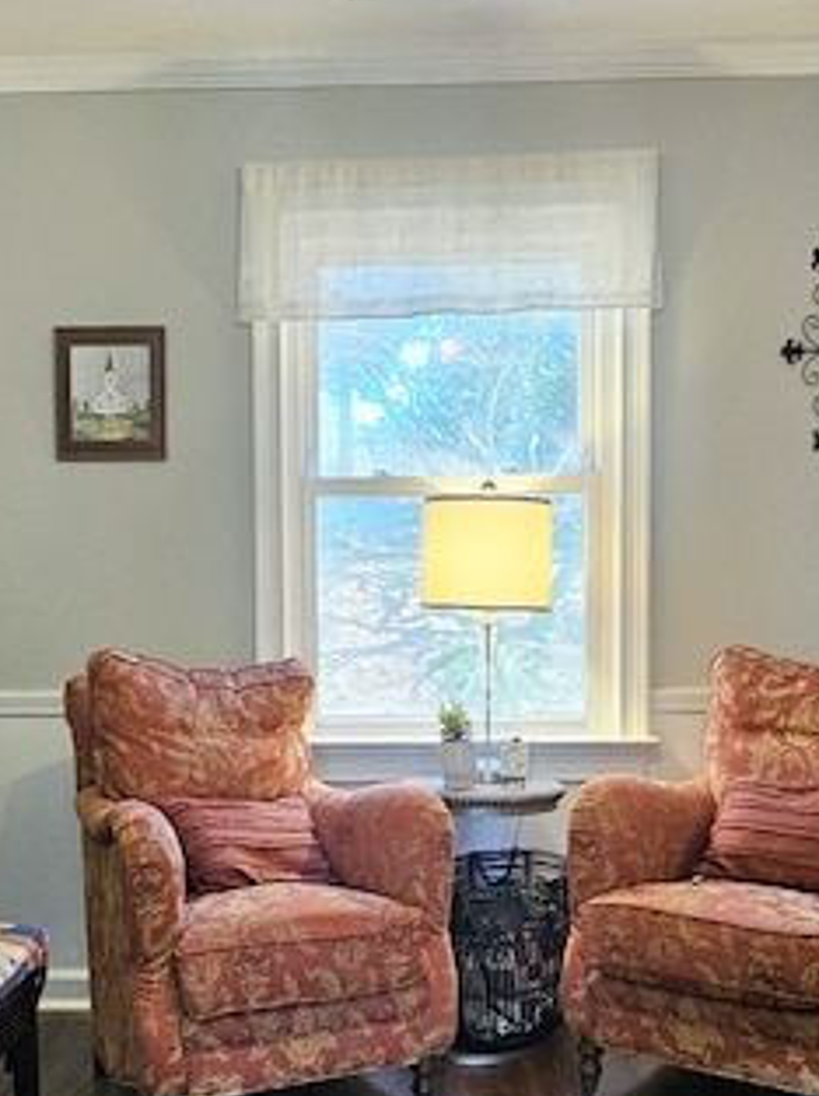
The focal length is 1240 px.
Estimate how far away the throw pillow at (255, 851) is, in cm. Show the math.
Edges: (159, 807), (330, 880)
Actual span ≈ 41.2 cm
Span in the image = sqrt((330 - 159)^2 + (880 - 807)^2) = 186 px
Distance = focal length * actual span / span in the image = 1240 * 41.2 / 186 = 274.7 cm
